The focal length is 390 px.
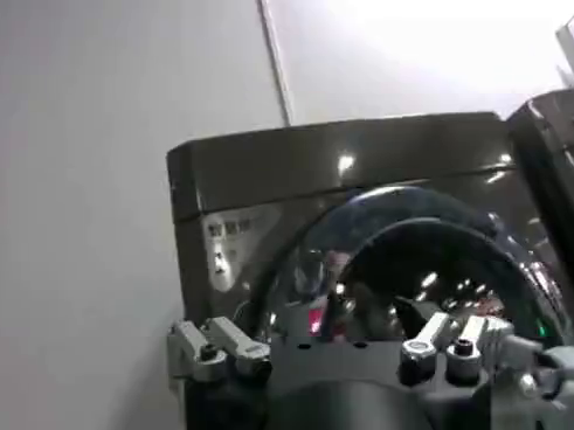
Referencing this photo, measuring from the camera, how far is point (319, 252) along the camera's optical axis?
22.58 inches

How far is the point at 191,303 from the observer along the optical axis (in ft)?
1.878

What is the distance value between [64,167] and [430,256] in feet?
4.314

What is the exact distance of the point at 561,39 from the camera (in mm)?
2155

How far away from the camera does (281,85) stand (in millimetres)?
1691

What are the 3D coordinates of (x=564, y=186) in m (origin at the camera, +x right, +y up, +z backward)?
(0.556, 0.057, -0.741)

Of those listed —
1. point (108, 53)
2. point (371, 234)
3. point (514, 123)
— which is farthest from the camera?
point (108, 53)

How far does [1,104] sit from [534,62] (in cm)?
252.8

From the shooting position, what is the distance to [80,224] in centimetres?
134.8

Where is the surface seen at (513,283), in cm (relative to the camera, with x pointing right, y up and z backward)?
(36.0, -10.9, -59.2)

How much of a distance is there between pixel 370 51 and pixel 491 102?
2.200ft

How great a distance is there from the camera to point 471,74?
76.13 inches

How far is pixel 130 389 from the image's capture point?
120.3 cm

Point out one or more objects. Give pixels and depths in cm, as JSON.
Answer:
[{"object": "dryer door", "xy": [426, 269], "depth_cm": 61.8}]

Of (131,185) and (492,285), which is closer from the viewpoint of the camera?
(492,285)

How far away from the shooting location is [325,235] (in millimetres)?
584

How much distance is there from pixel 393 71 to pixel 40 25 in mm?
1530

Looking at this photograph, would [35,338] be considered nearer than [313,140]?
No
